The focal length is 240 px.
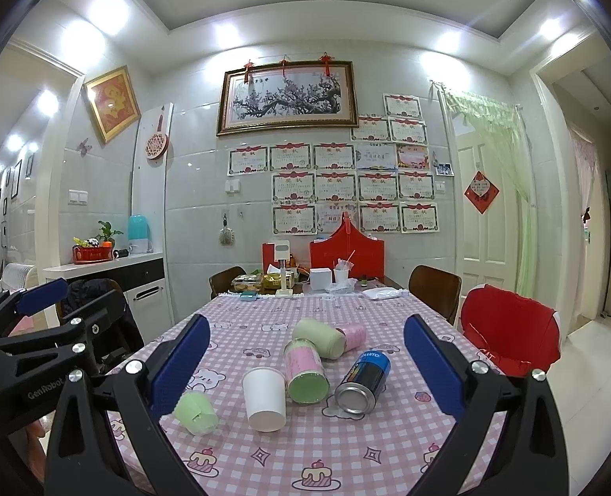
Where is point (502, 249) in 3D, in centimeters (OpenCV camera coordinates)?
(185.8, 1.3, 175.3)

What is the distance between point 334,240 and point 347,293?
37.5 centimetres

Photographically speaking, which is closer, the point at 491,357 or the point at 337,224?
the point at 491,357

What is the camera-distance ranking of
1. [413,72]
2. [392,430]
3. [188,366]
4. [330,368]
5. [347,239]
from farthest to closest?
[413,72] > [347,239] > [330,368] > [392,430] > [188,366]

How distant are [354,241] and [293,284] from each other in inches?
15.98

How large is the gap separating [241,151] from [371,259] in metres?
1.088

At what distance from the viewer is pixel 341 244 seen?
4.276 feet

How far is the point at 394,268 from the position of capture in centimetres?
150.7

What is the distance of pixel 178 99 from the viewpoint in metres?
1.514

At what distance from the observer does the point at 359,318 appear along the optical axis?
734mm

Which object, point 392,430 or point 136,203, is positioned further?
point 136,203

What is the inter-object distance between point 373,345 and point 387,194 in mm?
1160

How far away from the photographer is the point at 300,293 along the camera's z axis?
106.1cm

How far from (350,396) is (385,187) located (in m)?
1.394

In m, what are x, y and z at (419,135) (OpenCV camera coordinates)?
(0.791, -0.784, 1.434)

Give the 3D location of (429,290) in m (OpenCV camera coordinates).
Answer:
(0.569, 0.195, 1.003)

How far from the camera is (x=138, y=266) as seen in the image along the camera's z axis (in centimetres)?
128.6

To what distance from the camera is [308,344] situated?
44.7cm

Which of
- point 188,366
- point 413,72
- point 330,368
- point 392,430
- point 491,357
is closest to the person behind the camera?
point 188,366

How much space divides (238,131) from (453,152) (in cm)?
153.3

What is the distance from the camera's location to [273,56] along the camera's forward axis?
1.450 meters

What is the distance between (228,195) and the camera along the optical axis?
1538 millimetres

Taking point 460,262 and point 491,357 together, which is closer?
point 491,357
